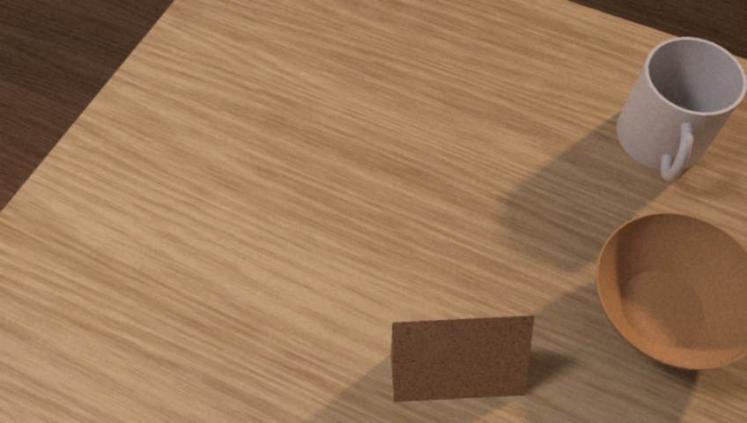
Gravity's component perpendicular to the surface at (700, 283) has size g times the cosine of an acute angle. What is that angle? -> Approx. 44°
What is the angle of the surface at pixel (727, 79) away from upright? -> Approx. 0°
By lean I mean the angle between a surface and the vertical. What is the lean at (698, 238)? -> Approx. 30°
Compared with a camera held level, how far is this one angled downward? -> Approx. 61°
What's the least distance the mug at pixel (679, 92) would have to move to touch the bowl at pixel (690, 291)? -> Approx. 3.8 cm
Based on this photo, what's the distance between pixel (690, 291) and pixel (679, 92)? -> Approx. 20.6 cm
